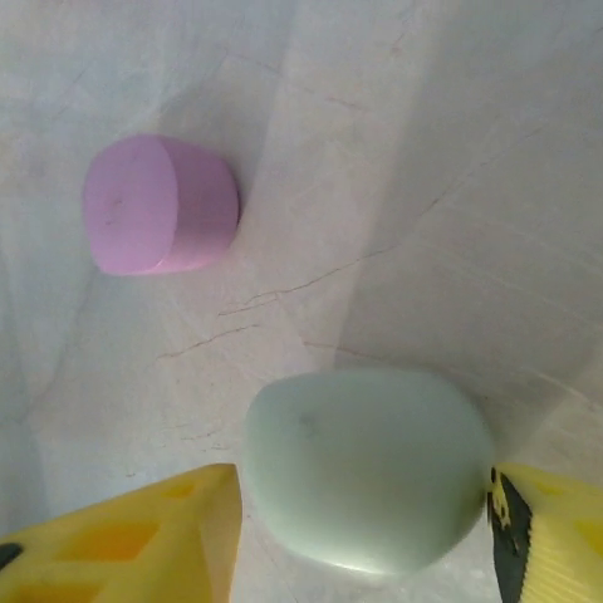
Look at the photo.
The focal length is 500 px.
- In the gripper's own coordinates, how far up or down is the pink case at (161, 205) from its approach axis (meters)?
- up 0.037 m
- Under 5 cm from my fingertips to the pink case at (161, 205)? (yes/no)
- no
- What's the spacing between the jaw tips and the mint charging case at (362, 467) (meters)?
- 0.004 m
